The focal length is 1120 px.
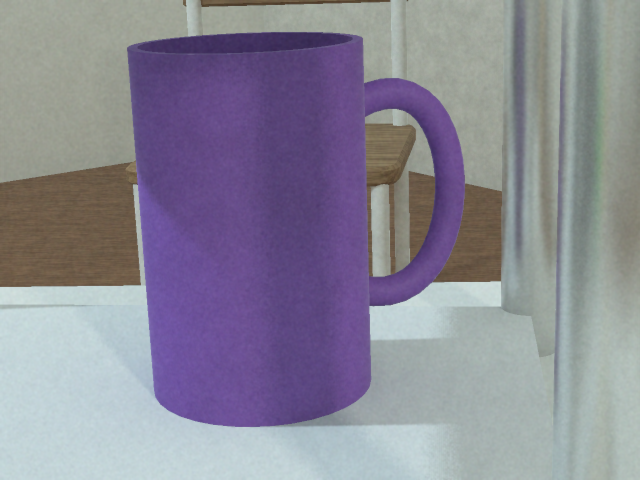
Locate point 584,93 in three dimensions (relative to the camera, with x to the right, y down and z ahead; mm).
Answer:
(42, -23, 178)

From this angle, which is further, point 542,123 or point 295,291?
point 542,123

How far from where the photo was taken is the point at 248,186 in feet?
1.041

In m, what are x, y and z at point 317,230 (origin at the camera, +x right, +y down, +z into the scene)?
(-0.001, -0.003, 0.327)

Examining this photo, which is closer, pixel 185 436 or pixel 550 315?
pixel 185 436

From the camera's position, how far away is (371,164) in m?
1.722

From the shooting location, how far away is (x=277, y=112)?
0.313m

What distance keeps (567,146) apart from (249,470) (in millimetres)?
160

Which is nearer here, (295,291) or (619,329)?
(619,329)

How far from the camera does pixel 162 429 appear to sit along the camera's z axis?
0.337 meters

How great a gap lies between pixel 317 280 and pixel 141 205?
6.0 cm

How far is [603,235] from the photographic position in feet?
0.596

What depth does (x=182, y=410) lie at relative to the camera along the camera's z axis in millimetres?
344

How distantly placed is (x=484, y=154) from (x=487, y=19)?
427mm

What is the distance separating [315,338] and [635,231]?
0.545ft

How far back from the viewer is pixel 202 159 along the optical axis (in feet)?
1.040

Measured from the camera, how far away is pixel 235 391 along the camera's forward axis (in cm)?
33.4
